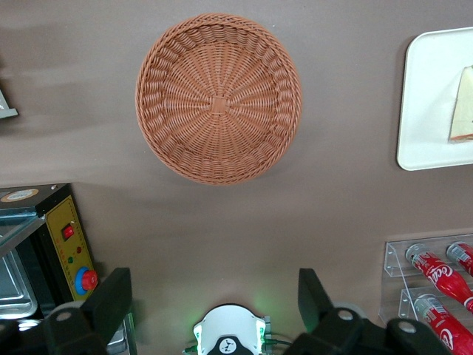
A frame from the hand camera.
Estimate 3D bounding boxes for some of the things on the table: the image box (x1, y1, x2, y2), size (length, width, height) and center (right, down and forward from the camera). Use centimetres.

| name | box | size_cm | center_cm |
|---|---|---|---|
| round wicker basket | [135, 13, 302, 185] | [28.5, 28.2, 5.9] | [-3.1, -13.3, 53.4] |

